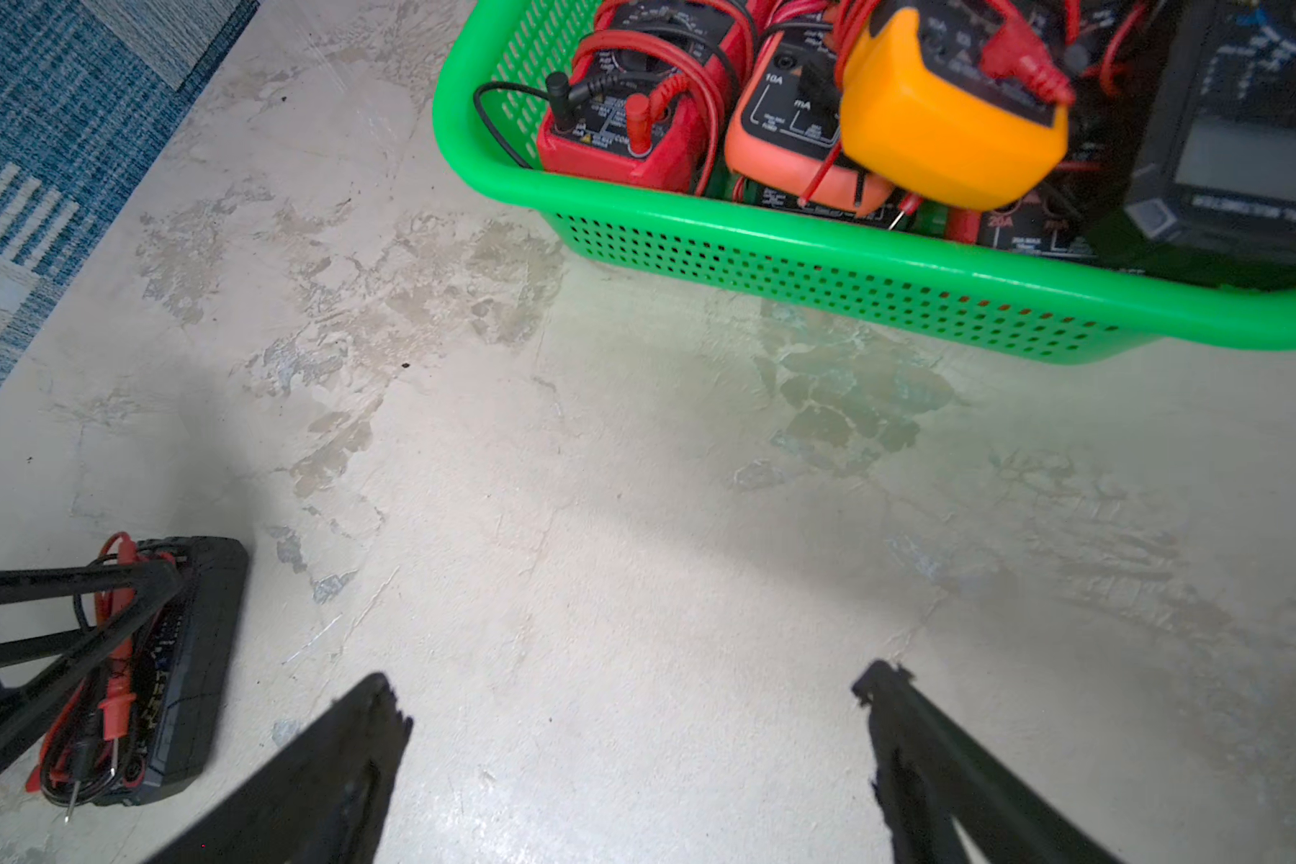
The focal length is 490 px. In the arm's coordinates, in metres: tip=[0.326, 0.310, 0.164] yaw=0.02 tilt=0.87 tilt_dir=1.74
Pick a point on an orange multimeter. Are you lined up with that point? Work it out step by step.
Orange multimeter: pixel (780, 139)
Where the gripper would land if lowered straight down: (687, 672)
Gap right in the picture ≈ 0.054 m
Gap up in the picture ≈ 0.196 m
Picture right, in the arm's axes = (cos(yaw), sin(yaw)) = (cos(0.02), sin(0.02)) = (1.000, 0.020)
Picture up, in the arm's axes = (-sin(yaw), cos(yaw)) = (-0.020, 1.000)
Move = gap right · picture right + gap up · picture up = 0.054 · (1.000, 0.020) + 0.196 · (-0.020, 1.000) = (0.050, 0.197) m
Goal = tip + move = (0.326, 0.310) + (0.050, 0.197) = (0.376, 0.507) m
Length of the move = √(0.050² + 0.197²) = 0.203 m
Lined up (within 0.02 m)? 0.203 ≥ 0.02, so no
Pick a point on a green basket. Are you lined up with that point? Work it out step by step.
Green basket: pixel (718, 235)
Where the gripper would land if lowered straight down: (687, 672)
Gap right in the picture ≈ 0.025 m
Gap up in the picture ≈ 0.147 m
Picture right, in the arm's axes = (cos(yaw), sin(yaw)) = (cos(0.02), sin(0.02)) = (1.000, 0.020)
Picture up, in the arm's axes = (-sin(yaw), cos(yaw)) = (-0.020, 1.000)
Move = gap right · picture right + gap up · picture up = 0.025 · (1.000, 0.020) + 0.147 · (-0.020, 1.000) = (0.022, 0.147) m
Goal = tip + move = (0.326, 0.310) + (0.022, 0.147) = (0.348, 0.457) m
Length of the move = √(0.022² + 0.147²) = 0.149 m
Lined up (within 0.02 m)? 0.149 ≥ 0.02, so no
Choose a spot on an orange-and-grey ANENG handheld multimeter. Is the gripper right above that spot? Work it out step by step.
Orange-and-grey ANENG handheld multimeter: pixel (952, 130)
Where the gripper would land if lowered straight down: (687, 672)
Gap right in the picture ≈ 0.094 m
Gap up in the picture ≈ 0.141 m
Picture right, in the arm's axes = (cos(yaw), sin(yaw)) = (cos(0.02), sin(0.02)) = (1.000, 0.020)
Picture up, in the arm's axes = (-sin(yaw), cos(yaw)) = (-0.020, 1.000)
Move = gap right · picture right + gap up · picture up = 0.094 · (1.000, 0.020) + 0.141 · (-0.020, 1.000) = (0.091, 0.143) m
Goal = tip + move = (0.326, 0.310) + (0.091, 0.143) = (0.417, 0.453) m
Length of the move = √(0.091² + 0.143²) = 0.169 m
Lined up (within 0.02 m)? 0.169 ≥ 0.02, so no
